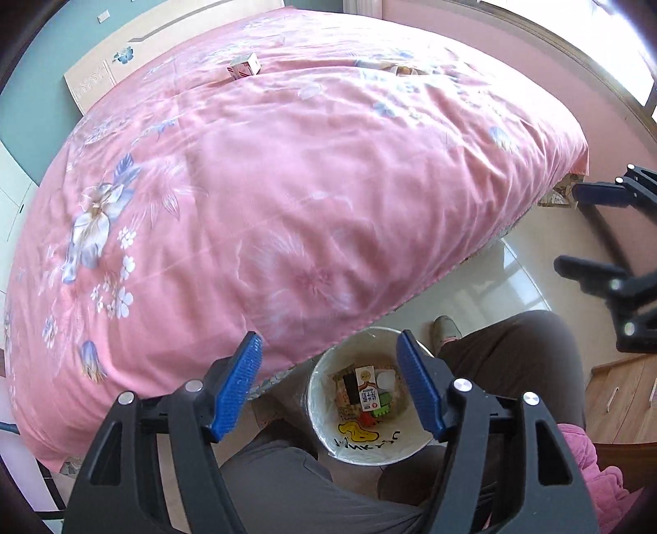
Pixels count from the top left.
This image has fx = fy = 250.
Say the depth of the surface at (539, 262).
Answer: Maybe 0.761 meters.
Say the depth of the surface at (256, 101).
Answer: Maybe 0.335 meters.
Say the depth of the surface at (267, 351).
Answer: Maybe 0.249 meters.
